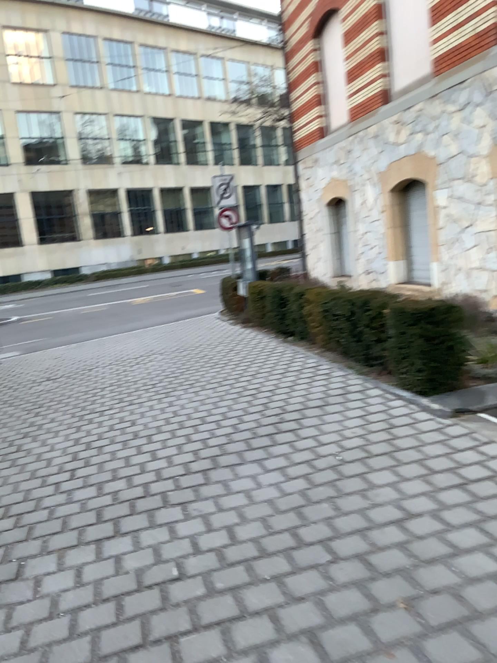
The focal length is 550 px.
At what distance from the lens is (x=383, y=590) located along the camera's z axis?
2.23 m

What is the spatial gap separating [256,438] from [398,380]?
1.47m

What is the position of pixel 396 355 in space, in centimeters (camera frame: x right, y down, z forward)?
(128, 26, 473)

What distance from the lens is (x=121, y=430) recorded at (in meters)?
4.80

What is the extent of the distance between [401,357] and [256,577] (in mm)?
2713

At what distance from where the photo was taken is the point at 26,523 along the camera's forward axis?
3.32 m

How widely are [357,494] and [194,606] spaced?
3.91 ft

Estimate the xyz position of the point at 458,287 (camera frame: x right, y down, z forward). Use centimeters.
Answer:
(188, -33, 492)

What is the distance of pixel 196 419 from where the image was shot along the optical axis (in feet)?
15.8

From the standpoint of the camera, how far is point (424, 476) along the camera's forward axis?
10.6ft

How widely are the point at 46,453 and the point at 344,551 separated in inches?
111

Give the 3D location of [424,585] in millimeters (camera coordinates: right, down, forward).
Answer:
(719, 1060, 2236)

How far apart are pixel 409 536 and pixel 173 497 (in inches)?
57.3

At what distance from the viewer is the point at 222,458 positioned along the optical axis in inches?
154

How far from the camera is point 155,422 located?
4.89 metres

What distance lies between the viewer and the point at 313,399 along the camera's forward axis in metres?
4.99

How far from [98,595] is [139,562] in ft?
0.92

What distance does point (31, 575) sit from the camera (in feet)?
9.04
